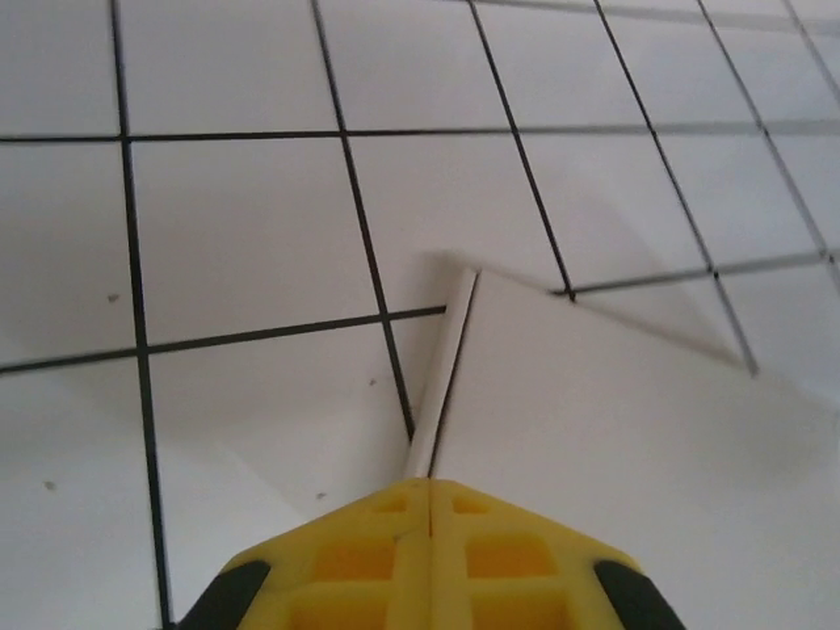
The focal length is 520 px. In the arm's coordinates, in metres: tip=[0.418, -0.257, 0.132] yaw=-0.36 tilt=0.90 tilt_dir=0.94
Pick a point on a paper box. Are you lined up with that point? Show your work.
Paper box: pixel (616, 435)
Going straight down, the gripper lands at: (325, 520)
Gap right in the image ≈ 0.138 m
Gap up in the image ≈ 0.039 m
Image right, in the arm's axes = (cos(yaw), sin(yaw)) = (cos(-0.36), sin(-0.36)) = (0.936, -0.352)
Image up, in the arm's axes = (-sin(yaw), cos(yaw)) = (0.352, 0.936)
Move = gap right * image right + gap up * image up = 0.138 * (0.936, -0.352) + 0.039 * (0.352, 0.936) = (0.143, -0.012) m
Goal = tip + move = (0.418, -0.257) + (0.143, -0.012) = (0.561, -0.269) m
Distance to move = sqrt(0.143^2 + (-0.012)^2) = 0.144 m
Lined up (within 0.02 m)? 0.144 >= 0.02, so no
